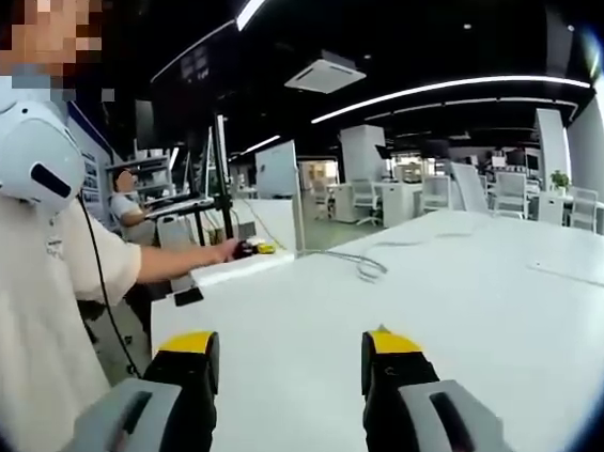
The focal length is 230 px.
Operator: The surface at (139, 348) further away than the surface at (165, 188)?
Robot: No.
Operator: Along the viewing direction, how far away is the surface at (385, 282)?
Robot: 34.2cm.
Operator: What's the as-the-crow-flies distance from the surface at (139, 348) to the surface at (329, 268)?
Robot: 148.1cm.
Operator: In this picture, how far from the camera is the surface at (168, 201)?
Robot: 97.1cm.
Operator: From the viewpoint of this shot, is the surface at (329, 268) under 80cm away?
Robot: Yes.
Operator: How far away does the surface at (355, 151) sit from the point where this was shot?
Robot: 579.1cm.
